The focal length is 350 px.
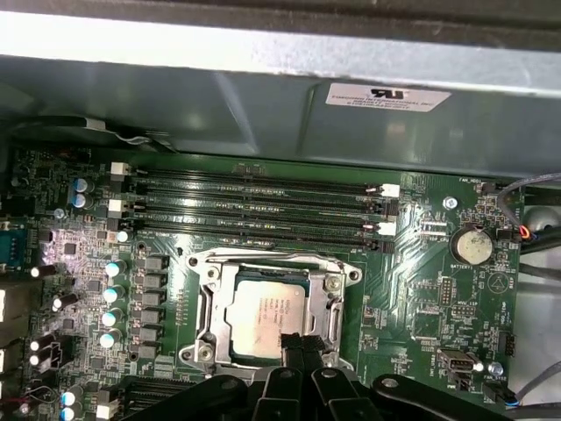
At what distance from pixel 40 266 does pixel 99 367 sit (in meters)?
0.069

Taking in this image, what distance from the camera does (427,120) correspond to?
0.109 m

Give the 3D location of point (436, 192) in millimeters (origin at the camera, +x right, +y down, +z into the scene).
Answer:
(91, -13, 201)

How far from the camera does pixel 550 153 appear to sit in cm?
13.7

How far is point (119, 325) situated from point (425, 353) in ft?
0.595

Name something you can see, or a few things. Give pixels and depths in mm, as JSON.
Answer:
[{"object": "cpu cover", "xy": [215, 303], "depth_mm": 198}, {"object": "round coin battery", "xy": [475, 246], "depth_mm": 195}]

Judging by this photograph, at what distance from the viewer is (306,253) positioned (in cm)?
20.1

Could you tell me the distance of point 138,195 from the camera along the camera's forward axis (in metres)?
0.198

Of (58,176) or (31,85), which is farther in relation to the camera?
(58,176)

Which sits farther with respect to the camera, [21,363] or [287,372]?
[21,363]

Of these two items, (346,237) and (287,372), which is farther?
(346,237)

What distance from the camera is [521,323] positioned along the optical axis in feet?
0.704

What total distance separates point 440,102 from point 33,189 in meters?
0.222

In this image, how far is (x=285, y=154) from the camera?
0.611 ft

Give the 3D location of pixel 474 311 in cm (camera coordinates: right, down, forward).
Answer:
(11.4, 5.7, 20.1)

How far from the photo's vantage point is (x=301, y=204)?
0.200m

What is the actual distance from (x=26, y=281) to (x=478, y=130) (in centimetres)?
23.3

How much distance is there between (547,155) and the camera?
5.55 inches
